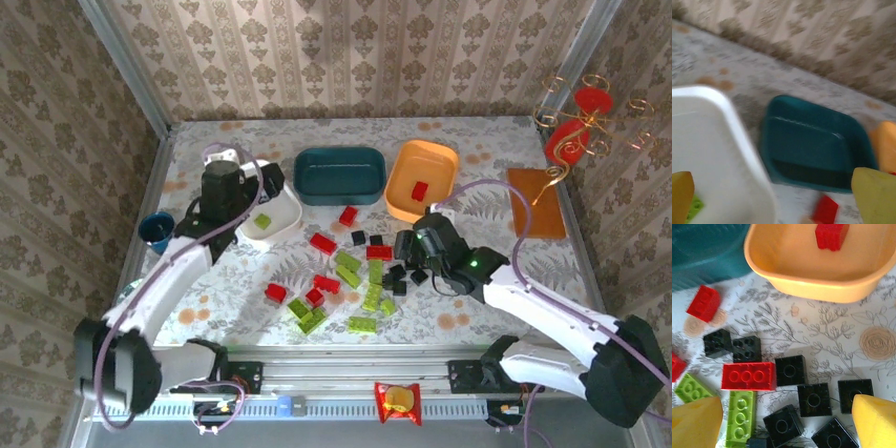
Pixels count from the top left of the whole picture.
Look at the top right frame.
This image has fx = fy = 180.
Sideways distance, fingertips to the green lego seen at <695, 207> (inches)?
Should be 3.9 inches to the left.
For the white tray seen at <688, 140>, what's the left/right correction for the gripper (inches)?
5.2 inches to the left to line up with the white tray seen at <688, 140>.
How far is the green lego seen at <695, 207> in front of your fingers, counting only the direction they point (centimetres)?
8.7 centimetres along the approach axis.
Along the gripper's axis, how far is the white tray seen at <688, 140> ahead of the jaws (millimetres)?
176 millimetres along the approach axis.
